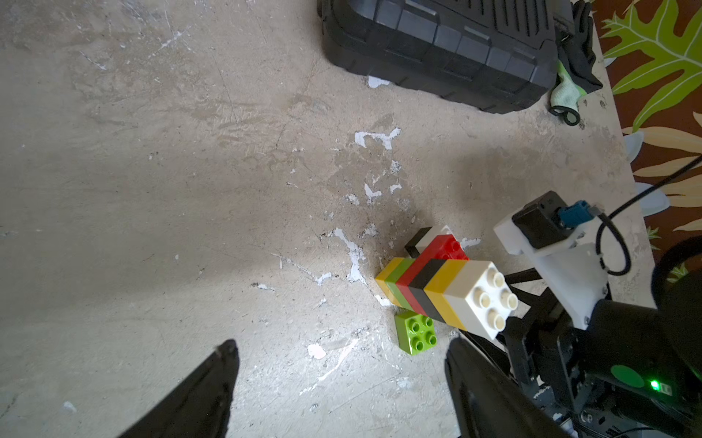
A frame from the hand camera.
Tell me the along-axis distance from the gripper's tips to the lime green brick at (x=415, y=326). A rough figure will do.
0.10 m.
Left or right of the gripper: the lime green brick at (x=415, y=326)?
Right.
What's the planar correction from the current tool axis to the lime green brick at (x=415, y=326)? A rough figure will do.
0.06 m to the right; 0.11 m down.
